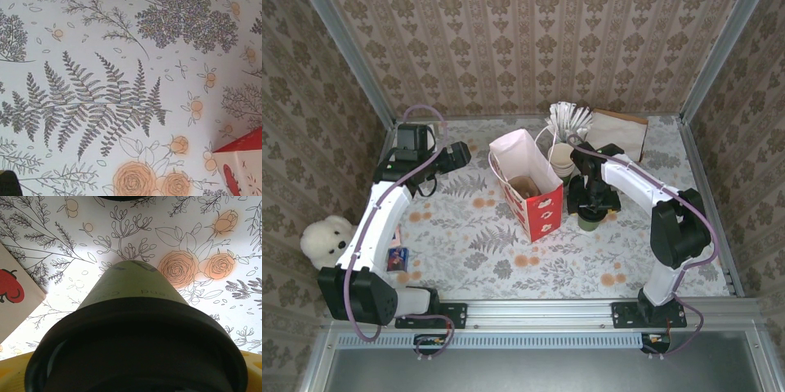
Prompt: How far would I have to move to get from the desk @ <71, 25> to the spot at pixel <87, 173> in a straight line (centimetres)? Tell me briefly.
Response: Roughly 14.2 cm in a straight line.

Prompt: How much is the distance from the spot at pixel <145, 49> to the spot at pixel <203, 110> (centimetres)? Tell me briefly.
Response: Looks like 8.8 cm.

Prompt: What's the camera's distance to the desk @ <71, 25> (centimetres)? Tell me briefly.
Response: Roughly 34.1 cm.

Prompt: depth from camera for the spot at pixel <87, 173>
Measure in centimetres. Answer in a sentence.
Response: I'd estimate 32.1 cm.

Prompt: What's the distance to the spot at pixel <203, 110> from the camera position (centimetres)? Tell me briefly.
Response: Somewhere near 35.5 cm.

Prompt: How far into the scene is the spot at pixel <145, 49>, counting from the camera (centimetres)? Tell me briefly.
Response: About 35.3 cm from the camera.

